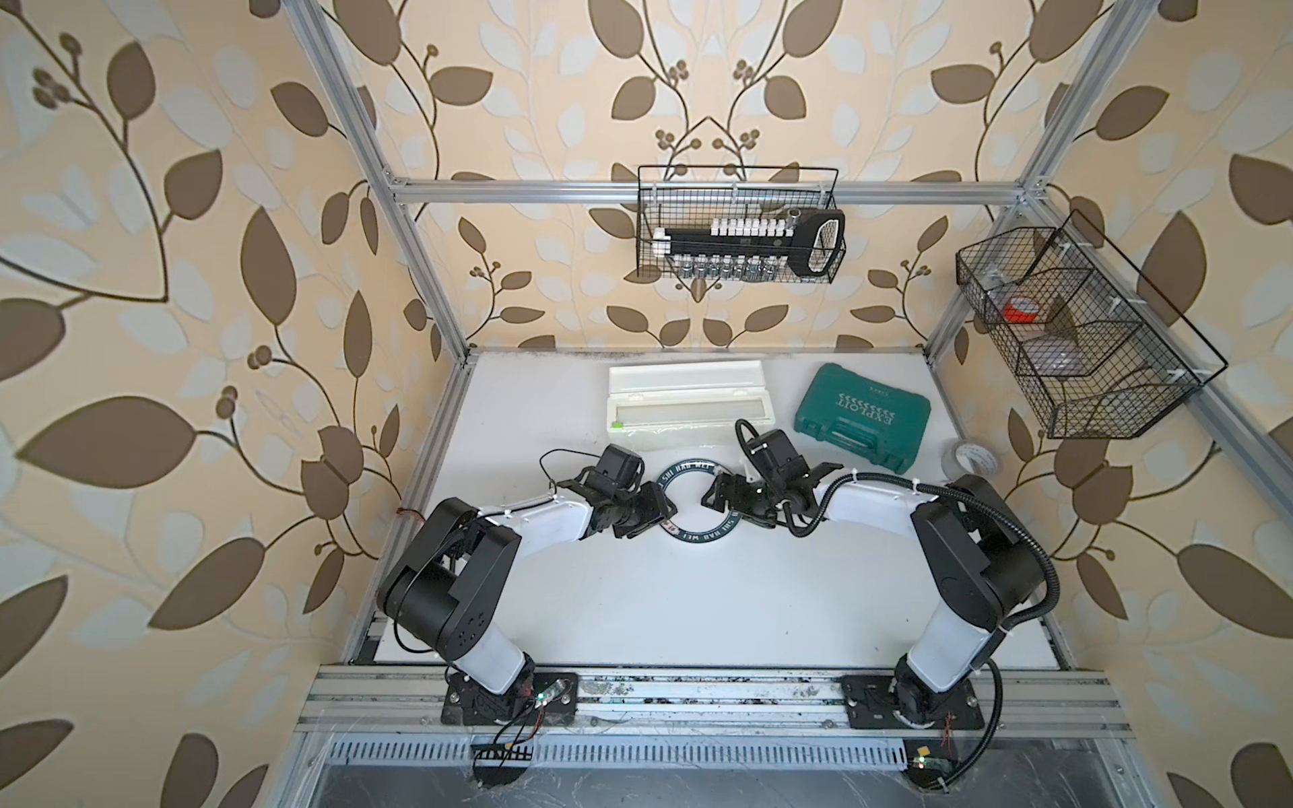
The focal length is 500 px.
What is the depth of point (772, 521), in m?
0.865
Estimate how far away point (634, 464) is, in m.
0.765
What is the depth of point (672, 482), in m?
0.994
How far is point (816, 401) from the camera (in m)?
1.078
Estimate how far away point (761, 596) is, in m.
0.867
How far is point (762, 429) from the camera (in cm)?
100.0
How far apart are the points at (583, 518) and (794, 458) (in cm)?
33.4
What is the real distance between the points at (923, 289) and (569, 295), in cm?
80.5
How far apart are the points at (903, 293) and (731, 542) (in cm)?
69.7
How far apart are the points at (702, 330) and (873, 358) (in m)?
0.431
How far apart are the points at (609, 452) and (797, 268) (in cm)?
47.5
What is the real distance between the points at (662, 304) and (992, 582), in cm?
85.2
